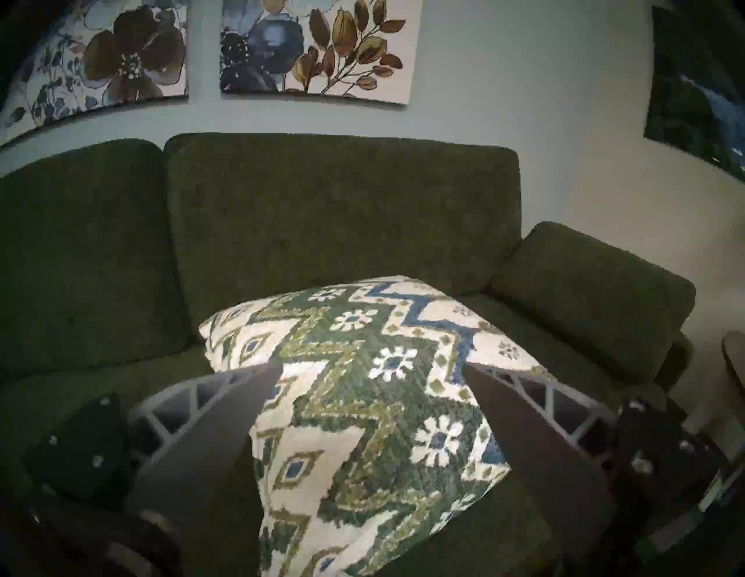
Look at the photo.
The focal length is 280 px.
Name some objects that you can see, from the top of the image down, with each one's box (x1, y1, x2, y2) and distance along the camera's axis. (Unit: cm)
floral canvas painting: [220, 0, 422, 104]; 78.7 cm
dark green sofa: [0, 134, 695, 577]; 46.8 cm

